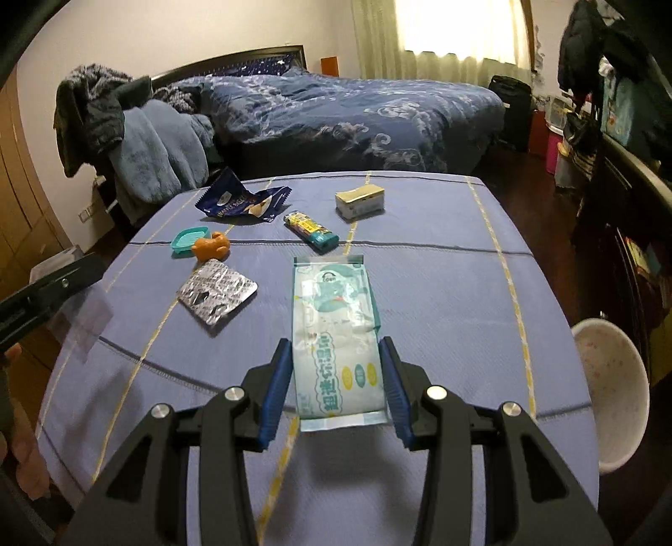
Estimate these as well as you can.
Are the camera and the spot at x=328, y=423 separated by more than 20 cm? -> nope
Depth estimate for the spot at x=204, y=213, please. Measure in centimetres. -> 35.5 cm
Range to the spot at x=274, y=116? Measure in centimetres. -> 60.5 cm
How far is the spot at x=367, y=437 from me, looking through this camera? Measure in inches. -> 5.2 in
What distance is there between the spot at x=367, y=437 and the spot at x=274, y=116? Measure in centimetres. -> 75.2 cm
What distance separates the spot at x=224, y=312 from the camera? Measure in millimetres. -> 201 mm
